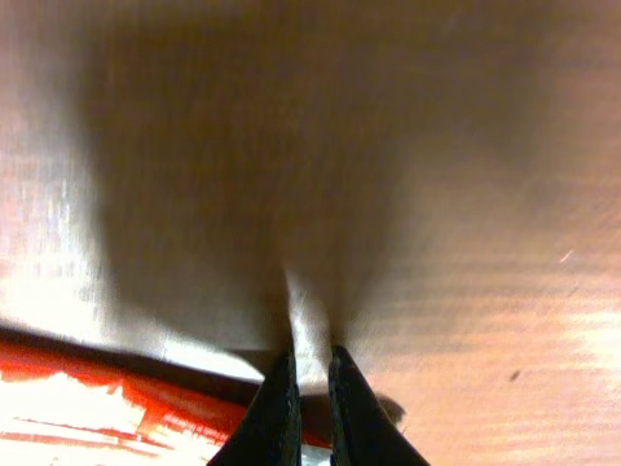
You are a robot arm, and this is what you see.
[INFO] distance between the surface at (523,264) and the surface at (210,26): 80 mm.
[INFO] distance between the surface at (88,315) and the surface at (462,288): 79 mm.
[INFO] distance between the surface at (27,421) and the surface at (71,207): 49 mm.
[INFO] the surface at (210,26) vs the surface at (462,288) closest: The surface at (210,26).
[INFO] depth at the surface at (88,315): 82 mm.
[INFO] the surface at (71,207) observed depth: 72 mm.
